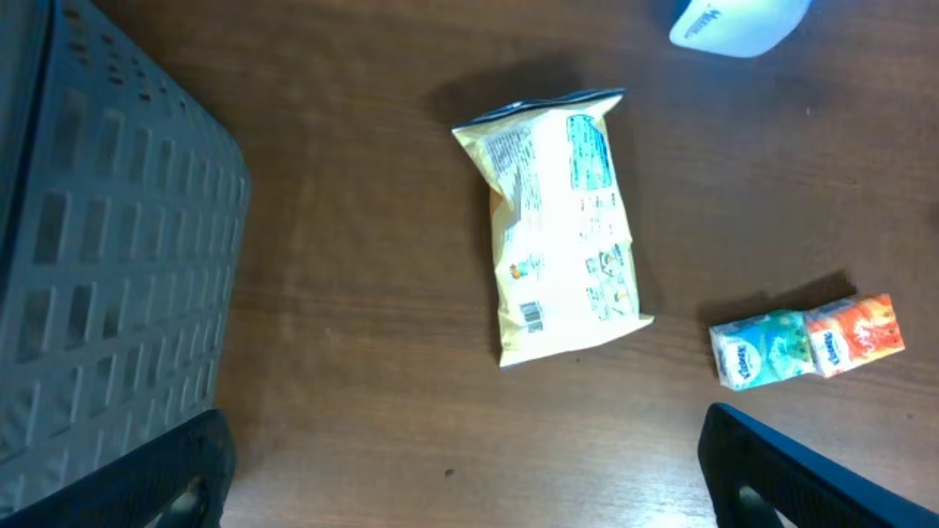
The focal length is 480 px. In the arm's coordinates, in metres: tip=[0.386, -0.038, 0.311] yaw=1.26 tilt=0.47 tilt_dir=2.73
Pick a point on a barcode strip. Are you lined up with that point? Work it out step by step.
Barcode strip: pixel (530, 308)
Spot straight below the gripper: (451, 308)
Gap right in the image ~ 0.063 m
Gap up in the image ~ 0.002 m
Image right, in the arm's axes = (cos(yaw), sin(yaw)) = (cos(1.26), sin(1.26)) = (0.306, 0.952)
Image up, in the arm's axes = (-sin(yaw), cos(yaw)) = (-0.952, 0.306)
Move = gap right * image right + gap up * image up = 0.063 * (0.306, 0.952) + 0.002 * (-0.952, 0.306) = (0.017, 0.061) m
Goal = tip + move = (0.386, -0.038) + (0.017, 0.061) = (0.403, 0.023) m
Distance to move = sqrt(0.017**2 + 0.061**2) = 0.063 m
Lined up (within 0.02 m)? 0.063 >= 0.02, so no
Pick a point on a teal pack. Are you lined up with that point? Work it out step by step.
Teal pack: pixel (760, 343)
Spot straight below the gripper: (451, 308)
Gap right in the image ~ 0.260 m
Gap up in the image ~ -0.027 m
Image right, in the arm's axes = (cos(yaw), sin(yaw)) = (cos(1.26), sin(1.26)) = (0.306, 0.952)
Image up, in the arm's axes = (-sin(yaw), cos(yaw)) = (-0.952, 0.306)
Move = gap right * image right + gap up * image up = 0.260 * (0.306, 0.952) + (-0.027) * (-0.952, 0.306) = (0.105, 0.239) m
Goal = tip + move = (0.386, -0.038) + (0.105, 0.239) = (0.491, 0.201) m
Distance to move = sqrt(0.105**2 + 0.239**2) = 0.261 m
Lined up (within 0.02 m)? 0.261 >= 0.02, so no
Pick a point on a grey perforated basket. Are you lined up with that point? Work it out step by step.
Grey perforated basket: pixel (125, 184)
Spot straight below the gripper: (451, 308)
Gap right in the image ~ -0.150 m
Gap up in the image ~ 0.072 m
Image right, in the arm's axes = (cos(yaw), sin(yaw)) = (cos(1.26), sin(1.26)) = (0.306, 0.952)
Image up, in the arm's axes = (-sin(yaw), cos(yaw)) = (-0.952, 0.306)
Move = gap right * image right + gap up * image up = -0.150 * (0.306, 0.952) + 0.072 * (-0.952, 0.306) = (-0.114, -0.121) m
Goal = tip + move = (0.386, -0.038) + (-0.114, -0.121) = (0.272, -0.159) m
Distance to move = sqrt((-0.114)**2 + (-0.121)**2) = 0.166 m
Lined up (within 0.02 m)? 0.166 >= 0.02, so no
